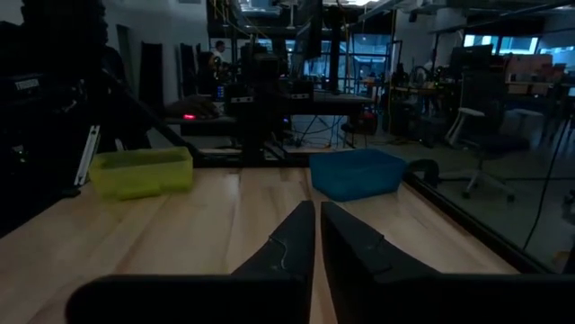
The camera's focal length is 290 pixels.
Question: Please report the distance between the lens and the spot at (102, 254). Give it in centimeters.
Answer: 39.4 centimeters

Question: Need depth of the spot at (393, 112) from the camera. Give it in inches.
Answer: 193.3 inches

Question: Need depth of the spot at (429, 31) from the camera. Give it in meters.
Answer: 4.892 meters

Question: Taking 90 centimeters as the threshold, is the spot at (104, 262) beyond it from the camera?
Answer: No

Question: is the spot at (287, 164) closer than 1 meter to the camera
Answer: Yes

